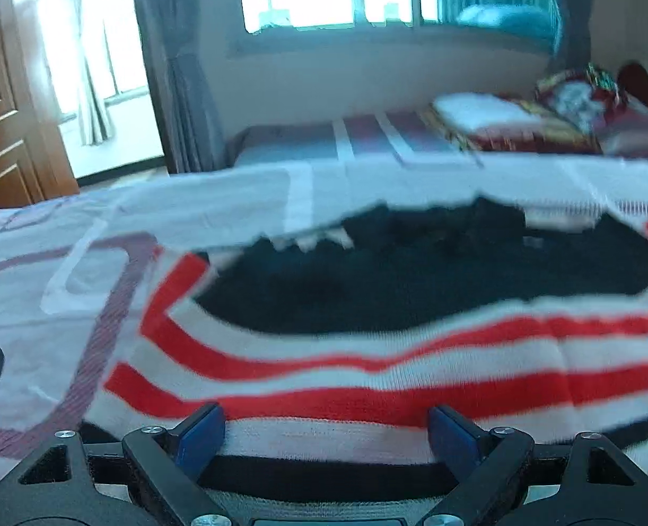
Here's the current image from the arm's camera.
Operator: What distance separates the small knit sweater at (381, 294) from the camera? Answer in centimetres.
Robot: 23.8 cm
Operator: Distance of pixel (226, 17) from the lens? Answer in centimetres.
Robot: 154.4 cm
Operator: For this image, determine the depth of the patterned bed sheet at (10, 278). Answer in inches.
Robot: 12.8 in
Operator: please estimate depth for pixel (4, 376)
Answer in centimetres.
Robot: 21.6 cm
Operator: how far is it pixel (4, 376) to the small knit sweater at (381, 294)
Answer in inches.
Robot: 11.1 in
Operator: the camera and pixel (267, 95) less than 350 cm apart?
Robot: yes
